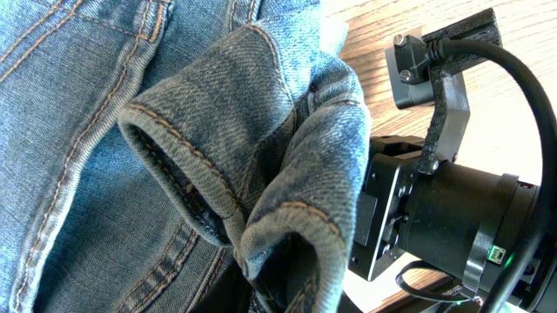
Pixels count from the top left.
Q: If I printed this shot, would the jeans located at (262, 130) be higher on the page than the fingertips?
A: yes
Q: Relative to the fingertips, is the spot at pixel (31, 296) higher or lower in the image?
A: lower
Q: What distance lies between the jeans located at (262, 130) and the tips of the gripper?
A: 4.5cm
